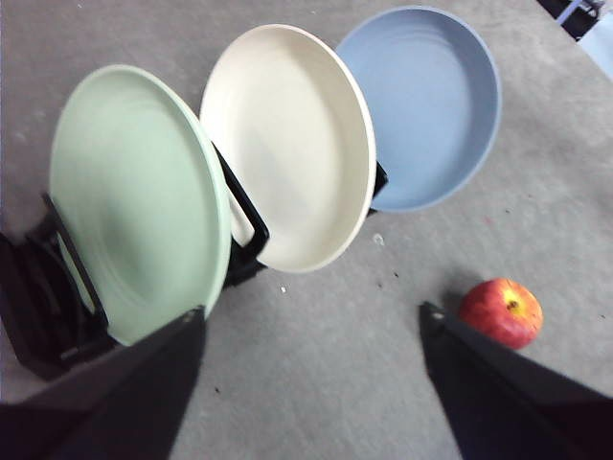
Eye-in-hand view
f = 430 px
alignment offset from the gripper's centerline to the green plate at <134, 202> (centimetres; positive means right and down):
[-14.2, 2.8]
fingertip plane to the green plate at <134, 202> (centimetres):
22.3
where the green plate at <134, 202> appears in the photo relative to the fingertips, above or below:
above
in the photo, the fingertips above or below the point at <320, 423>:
above
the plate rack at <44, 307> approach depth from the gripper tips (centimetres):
19.4
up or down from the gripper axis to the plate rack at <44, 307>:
down
